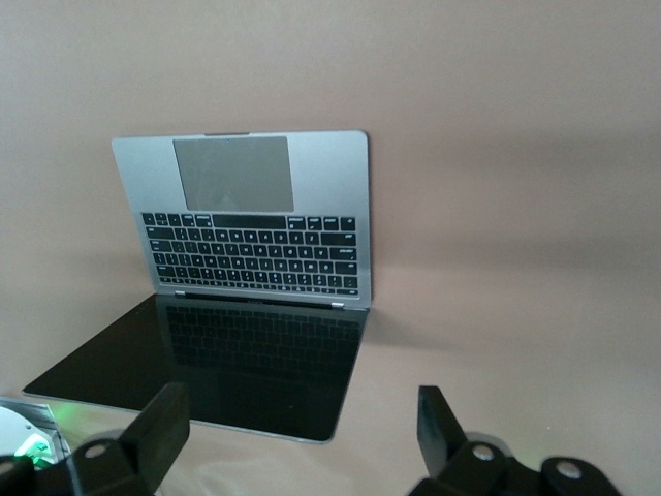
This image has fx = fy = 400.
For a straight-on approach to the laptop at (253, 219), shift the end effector 0.079m left and 0.059m up.
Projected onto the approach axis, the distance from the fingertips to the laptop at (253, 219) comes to 0.312m.
